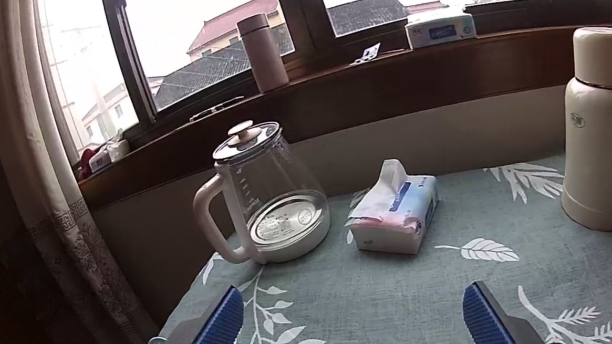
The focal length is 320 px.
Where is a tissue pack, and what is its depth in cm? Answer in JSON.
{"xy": [392, 216], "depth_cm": 41.8}
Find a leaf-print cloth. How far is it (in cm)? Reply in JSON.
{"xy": [331, 318], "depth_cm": 35.5}
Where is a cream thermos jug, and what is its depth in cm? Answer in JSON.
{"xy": [608, 105], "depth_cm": 26.3}
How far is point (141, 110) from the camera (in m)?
0.764
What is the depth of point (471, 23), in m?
0.495
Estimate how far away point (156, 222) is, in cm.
79.3
